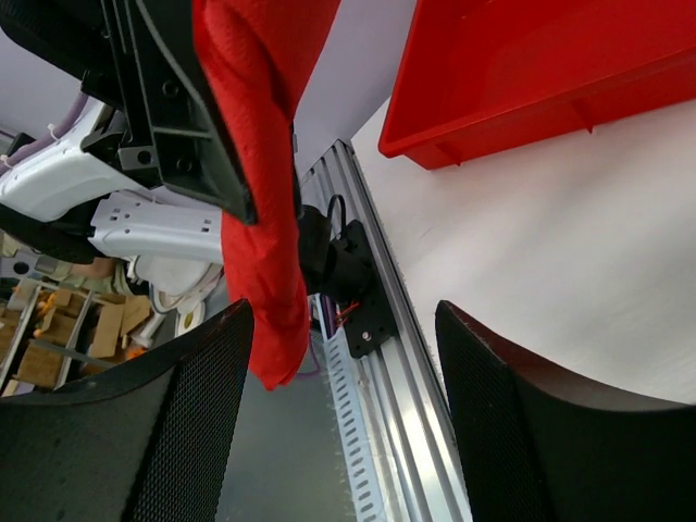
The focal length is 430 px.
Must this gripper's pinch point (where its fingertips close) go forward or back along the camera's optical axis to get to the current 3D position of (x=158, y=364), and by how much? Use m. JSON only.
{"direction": "back", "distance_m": 0.061}

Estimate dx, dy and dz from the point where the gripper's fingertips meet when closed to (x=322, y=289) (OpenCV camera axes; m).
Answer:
(-0.029, 0.016, 0.358)

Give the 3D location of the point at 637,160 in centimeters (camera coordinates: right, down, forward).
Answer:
(24.1, -8.4, 35.2)

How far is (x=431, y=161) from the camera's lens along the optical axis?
1.704ft

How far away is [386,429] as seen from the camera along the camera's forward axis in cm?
44.0

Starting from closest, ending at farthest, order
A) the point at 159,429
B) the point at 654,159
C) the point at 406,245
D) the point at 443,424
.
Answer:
the point at 159,429
the point at 654,159
the point at 443,424
the point at 406,245

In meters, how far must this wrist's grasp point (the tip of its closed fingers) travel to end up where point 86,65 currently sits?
0.209

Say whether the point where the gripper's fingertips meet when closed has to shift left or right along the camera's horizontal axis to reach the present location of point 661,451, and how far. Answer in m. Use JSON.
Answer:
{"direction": "right", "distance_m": 0.037}

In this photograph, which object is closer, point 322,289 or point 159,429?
point 159,429

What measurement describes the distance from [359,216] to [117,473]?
567 millimetres

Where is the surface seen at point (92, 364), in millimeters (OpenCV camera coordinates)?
(-2231, 905, 3668)

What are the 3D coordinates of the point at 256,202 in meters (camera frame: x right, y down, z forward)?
(-0.028, -0.018, 0.130)

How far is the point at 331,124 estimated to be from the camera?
0.737m

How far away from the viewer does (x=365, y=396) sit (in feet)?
1.566

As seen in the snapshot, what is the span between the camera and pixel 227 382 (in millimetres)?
117

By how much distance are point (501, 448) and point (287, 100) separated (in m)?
0.103

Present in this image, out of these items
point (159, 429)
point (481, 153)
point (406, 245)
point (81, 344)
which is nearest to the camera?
point (159, 429)

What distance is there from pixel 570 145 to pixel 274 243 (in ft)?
1.228

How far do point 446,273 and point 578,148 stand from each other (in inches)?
6.89

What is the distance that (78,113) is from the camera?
0.341 metres

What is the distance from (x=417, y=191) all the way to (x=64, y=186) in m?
0.382

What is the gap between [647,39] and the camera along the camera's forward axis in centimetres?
38.7

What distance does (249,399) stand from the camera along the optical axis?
653mm

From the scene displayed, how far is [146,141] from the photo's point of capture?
0.631 ft

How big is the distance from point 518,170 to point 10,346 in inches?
170.84

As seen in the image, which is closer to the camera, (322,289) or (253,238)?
(253,238)

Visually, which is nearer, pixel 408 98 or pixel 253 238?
pixel 253 238
